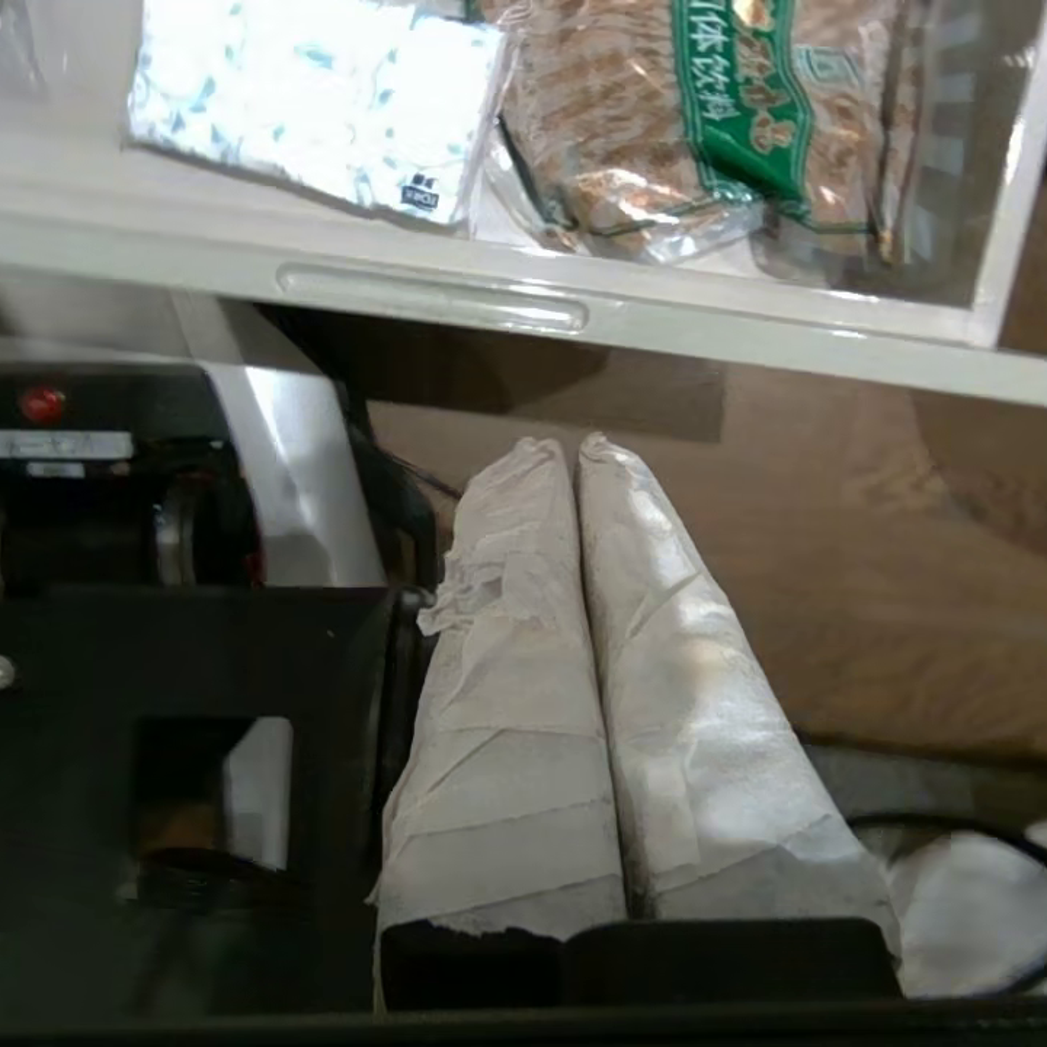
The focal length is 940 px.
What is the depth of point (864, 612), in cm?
103.5
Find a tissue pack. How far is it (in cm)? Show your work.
Location: (313, 85)
Endpoints: (139, 53), (487, 129)
Size in the image = √((487 - 139)² + (129 - 53)²) = 356 px
Actual size ≈ 18.7 cm
Distance = focal length · actual size / size in the image = 940 · 18.7 / 356 = 49.4 cm
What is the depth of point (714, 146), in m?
0.472
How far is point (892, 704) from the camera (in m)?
1.064
